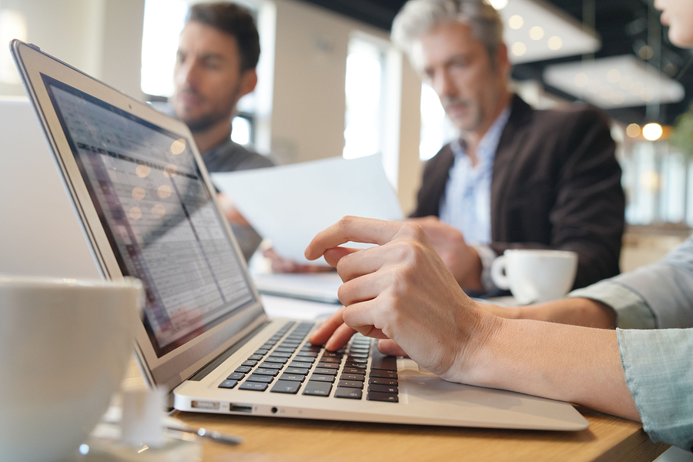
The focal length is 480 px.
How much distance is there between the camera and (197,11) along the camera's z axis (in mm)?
1296

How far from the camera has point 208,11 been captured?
1.30 m

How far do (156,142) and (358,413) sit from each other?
0.33 meters

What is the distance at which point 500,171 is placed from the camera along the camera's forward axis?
140 cm

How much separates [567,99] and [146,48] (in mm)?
7245

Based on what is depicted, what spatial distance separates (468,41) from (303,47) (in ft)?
8.97

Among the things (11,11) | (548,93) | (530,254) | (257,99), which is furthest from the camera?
(548,93)

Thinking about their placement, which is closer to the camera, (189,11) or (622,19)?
(189,11)

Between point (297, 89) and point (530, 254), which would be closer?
point (530, 254)

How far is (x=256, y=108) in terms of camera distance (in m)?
3.78

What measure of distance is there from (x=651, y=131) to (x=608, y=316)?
5.75m

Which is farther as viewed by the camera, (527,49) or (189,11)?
(527,49)

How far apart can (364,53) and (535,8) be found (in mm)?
1599

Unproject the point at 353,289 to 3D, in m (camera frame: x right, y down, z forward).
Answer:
(0.01, 0.05, 0.39)

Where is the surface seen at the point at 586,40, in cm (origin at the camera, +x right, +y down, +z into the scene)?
(243, -193, 481)

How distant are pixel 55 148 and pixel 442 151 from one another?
5.41 ft

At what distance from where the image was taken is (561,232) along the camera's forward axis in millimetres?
1166

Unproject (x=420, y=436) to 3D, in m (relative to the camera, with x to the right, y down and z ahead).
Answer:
(0.05, 0.13, 0.30)

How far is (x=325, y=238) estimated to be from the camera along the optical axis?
39 cm

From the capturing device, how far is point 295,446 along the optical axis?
0.92 feet

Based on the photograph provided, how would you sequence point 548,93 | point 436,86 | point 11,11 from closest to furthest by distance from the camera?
1. point 11,11
2. point 436,86
3. point 548,93

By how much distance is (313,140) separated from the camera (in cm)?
402

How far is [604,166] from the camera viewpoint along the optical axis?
124 cm
